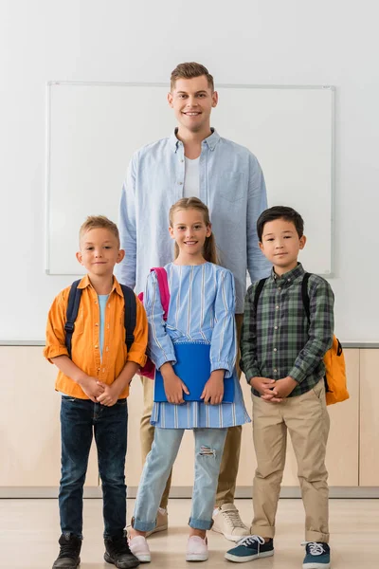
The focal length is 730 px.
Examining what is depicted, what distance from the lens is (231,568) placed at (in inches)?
89.7

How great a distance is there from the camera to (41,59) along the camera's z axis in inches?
141

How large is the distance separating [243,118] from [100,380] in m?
1.87

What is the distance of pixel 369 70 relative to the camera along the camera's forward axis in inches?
142

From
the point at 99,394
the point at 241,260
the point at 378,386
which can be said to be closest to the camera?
the point at 99,394

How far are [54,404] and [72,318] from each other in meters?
1.21

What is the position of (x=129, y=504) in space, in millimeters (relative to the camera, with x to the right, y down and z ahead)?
(-267, 973, 3221)

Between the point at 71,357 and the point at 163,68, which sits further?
the point at 163,68

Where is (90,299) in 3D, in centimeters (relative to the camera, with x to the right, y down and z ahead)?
(-31, 5, 224)

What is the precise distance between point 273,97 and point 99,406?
2.02 metres

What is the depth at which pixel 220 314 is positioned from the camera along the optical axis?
2.33 m

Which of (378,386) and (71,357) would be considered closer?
(71,357)

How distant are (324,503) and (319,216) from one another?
1.70 m

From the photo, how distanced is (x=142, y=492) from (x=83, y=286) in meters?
0.68

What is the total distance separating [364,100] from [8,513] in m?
2.55

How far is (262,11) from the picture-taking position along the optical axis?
142 inches

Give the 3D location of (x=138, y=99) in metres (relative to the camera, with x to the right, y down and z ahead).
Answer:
(-0.25, -0.91, 3.58)

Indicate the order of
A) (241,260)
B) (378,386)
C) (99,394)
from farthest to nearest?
(378,386)
(241,260)
(99,394)

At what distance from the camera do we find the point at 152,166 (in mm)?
2617

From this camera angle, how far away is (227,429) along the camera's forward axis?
97.5 inches

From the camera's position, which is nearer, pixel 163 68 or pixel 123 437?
pixel 123 437

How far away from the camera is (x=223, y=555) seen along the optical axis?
7.90 ft

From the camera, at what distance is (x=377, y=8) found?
3617 mm
